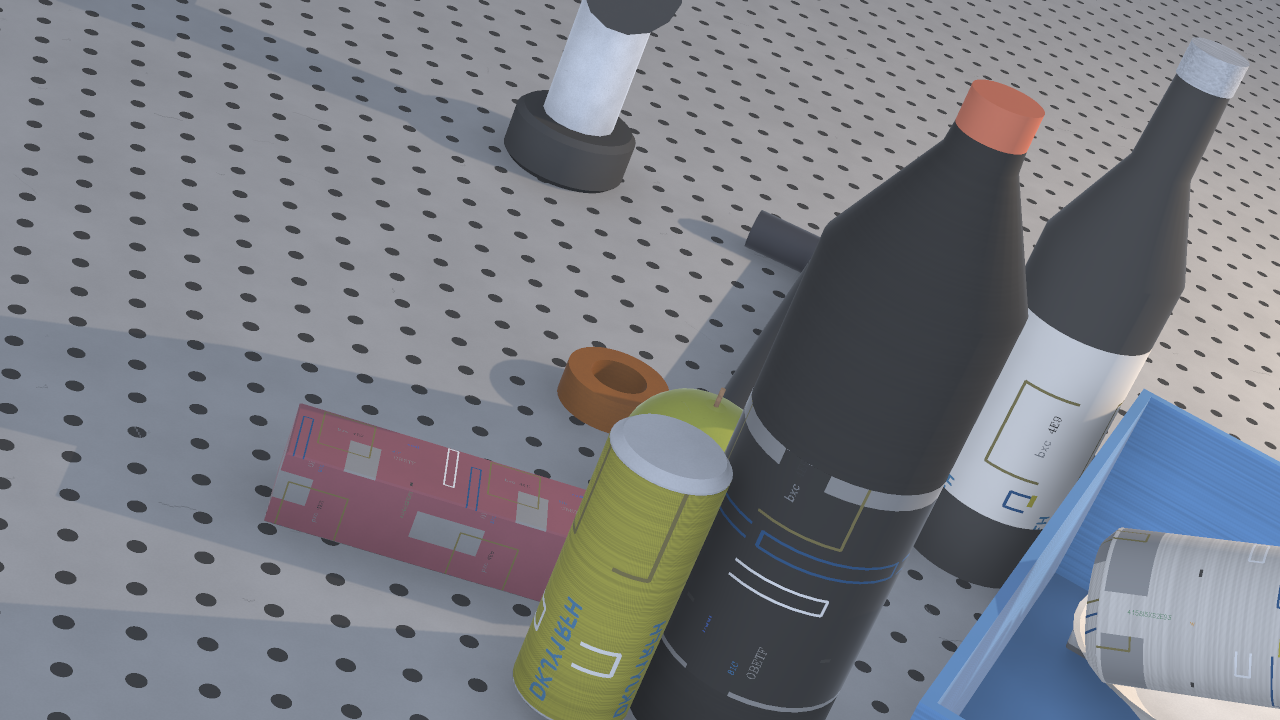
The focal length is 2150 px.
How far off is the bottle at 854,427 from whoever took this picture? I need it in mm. Approx. 840 mm
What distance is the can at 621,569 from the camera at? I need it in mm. Approx. 868 mm
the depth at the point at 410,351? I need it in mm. Approx. 1137 mm
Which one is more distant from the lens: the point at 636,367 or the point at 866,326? The point at 636,367
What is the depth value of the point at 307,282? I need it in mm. Approx. 1162 mm
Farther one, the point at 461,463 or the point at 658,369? The point at 658,369
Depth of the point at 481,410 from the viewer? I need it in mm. Approx. 1111 mm
